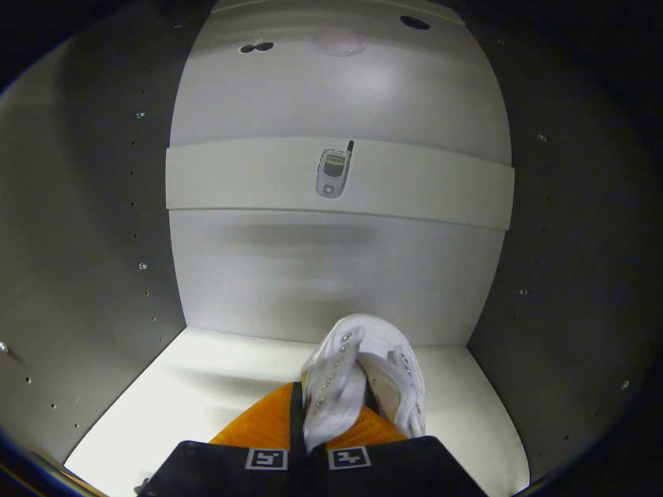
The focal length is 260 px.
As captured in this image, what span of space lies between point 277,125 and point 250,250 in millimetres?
130

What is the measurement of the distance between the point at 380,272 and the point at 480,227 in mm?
107

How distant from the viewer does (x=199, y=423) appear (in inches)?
4.91

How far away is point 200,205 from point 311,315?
160 mm

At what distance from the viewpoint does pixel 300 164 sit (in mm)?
201

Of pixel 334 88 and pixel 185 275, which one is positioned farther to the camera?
pixel 185 275

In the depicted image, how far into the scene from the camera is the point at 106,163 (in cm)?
12.5

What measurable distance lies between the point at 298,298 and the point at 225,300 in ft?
0.252

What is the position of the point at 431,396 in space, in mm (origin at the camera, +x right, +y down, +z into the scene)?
(91, 142, 174)

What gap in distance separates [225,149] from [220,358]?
224 millimetres

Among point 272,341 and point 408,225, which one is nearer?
point 408,225

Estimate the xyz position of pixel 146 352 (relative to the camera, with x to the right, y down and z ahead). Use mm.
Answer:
(-174, 110, 177)

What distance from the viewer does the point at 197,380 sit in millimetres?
172

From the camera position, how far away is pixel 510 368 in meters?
0.162

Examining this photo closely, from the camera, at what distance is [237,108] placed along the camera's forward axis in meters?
0.188

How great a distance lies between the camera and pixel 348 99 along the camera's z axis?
18.5 cm

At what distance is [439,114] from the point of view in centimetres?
18.4

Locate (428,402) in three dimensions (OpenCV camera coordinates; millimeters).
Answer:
(86, 144, 166)

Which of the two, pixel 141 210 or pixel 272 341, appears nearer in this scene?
pixel 141 210

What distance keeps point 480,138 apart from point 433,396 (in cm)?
26.4

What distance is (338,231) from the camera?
215 millimetres
